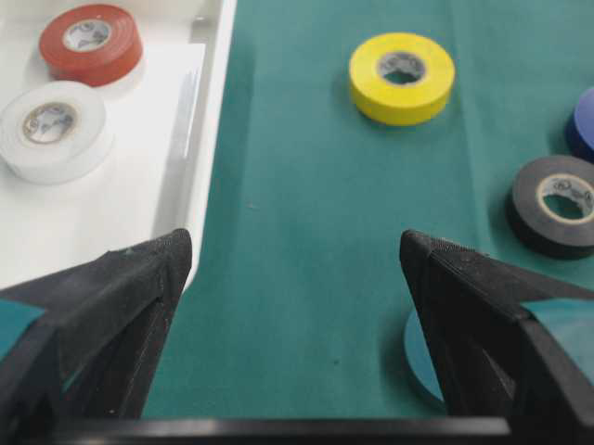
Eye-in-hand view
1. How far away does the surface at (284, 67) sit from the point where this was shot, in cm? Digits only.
46.0
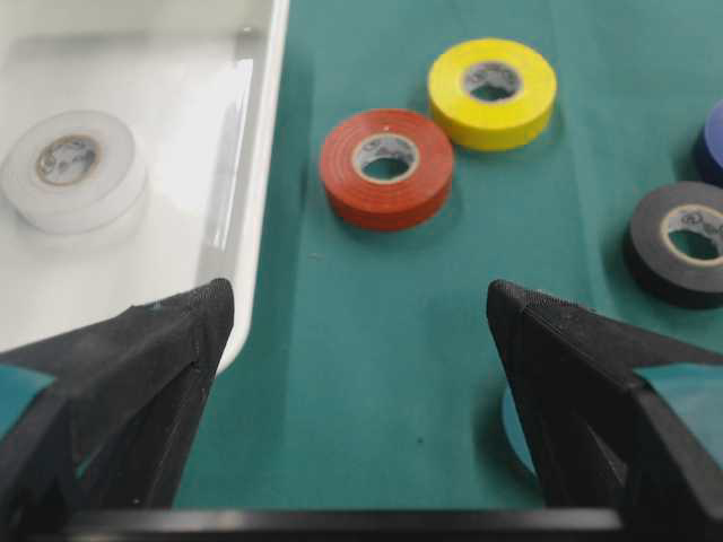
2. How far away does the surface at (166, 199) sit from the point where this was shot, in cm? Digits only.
41.3
